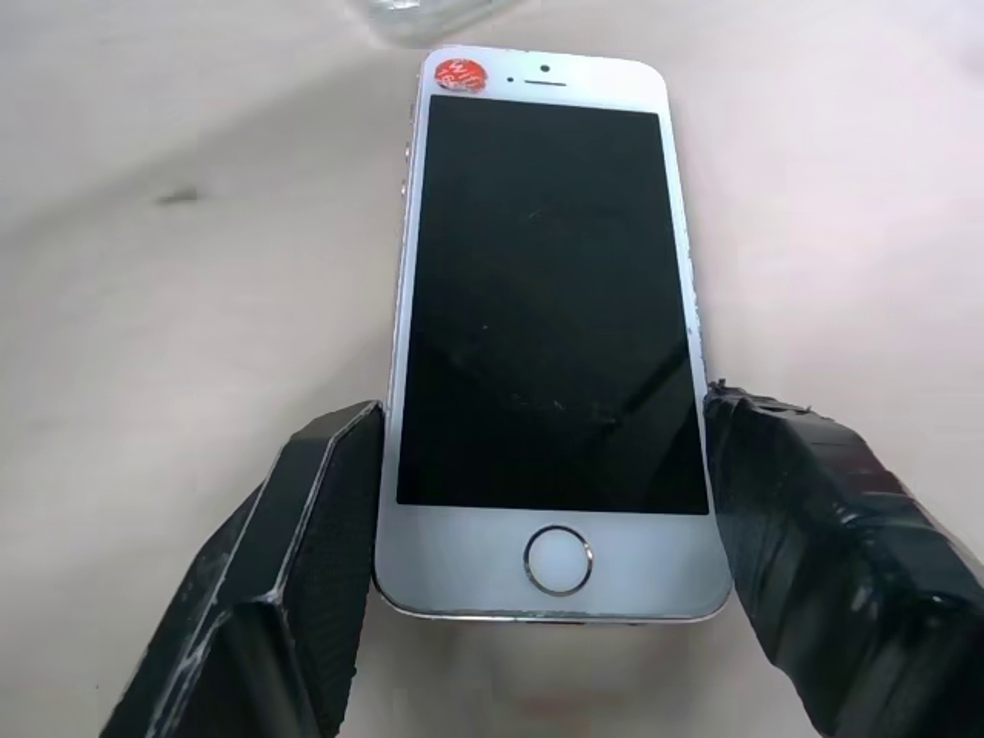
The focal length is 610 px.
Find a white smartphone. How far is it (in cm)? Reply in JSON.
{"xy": [545, 495], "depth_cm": 9.4}
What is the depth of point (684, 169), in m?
0.133
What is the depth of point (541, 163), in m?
0.123
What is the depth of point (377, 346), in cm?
11.1
